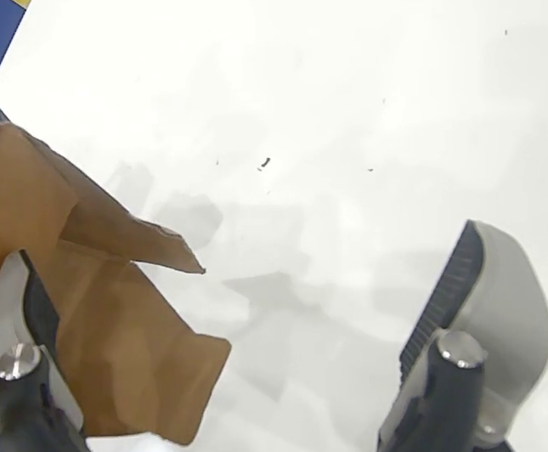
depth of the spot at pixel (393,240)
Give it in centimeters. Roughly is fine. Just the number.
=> 25
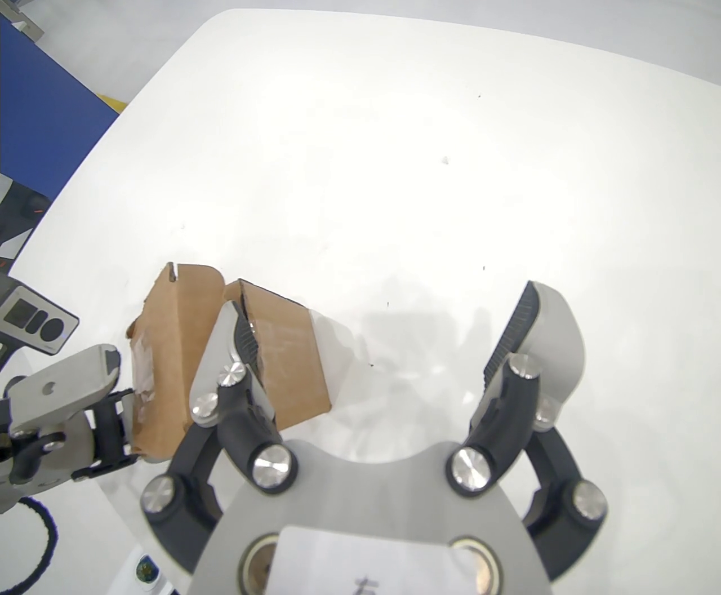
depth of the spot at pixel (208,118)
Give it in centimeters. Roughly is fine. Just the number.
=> 34
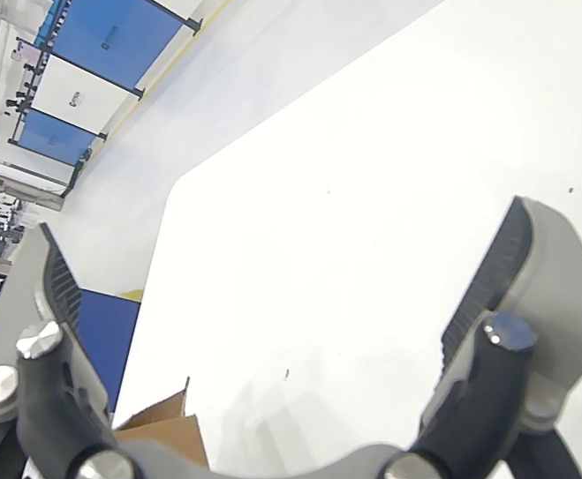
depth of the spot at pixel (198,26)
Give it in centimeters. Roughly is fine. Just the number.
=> 383
